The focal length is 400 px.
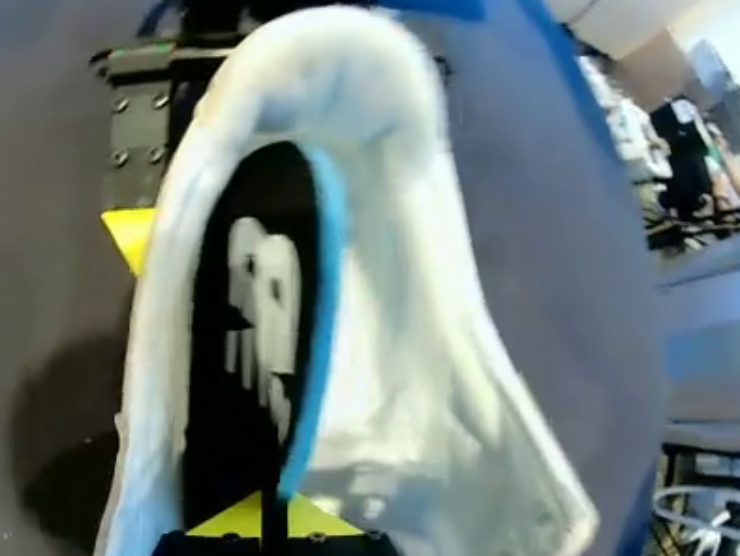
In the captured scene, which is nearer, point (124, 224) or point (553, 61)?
point (124, 224)

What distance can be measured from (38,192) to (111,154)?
74mm

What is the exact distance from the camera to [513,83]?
287 mm

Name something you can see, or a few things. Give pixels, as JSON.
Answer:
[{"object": "white shoe", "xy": [431, 391]}]

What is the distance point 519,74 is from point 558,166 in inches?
3.54

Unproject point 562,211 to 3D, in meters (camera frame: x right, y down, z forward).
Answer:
(0.143, -0.052, 0.265)

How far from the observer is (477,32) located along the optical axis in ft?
0.96

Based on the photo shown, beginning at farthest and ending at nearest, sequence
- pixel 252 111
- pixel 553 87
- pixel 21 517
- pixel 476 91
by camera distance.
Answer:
pixel 553 87, pixel 476 91, pixel 21 517, pixel 252 111

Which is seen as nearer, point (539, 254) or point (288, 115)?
point (288, 115)

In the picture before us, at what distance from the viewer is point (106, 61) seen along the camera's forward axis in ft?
0.34

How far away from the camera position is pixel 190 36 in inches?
4.47

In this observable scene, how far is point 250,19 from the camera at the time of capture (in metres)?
0.12

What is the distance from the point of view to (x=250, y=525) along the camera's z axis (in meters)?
0.08

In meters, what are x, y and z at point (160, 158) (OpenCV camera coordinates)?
(-0.064, -0.041, 0.111)

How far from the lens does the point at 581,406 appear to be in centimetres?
23.3

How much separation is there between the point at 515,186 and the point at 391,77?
0.634 ft

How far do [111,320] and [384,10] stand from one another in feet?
0.91

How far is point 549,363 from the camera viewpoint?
22.6 centimetres
